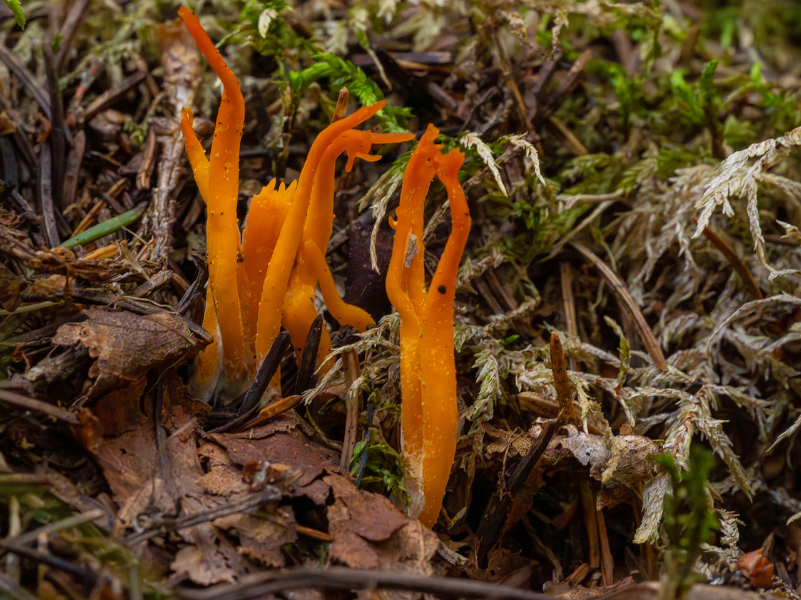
the orange coral fungus at (428,326) maximum length = 0.046 metres
direct distance the dry curled leaf at (126,345)–the orange coral fungus at (428,326) = 0.034 metres
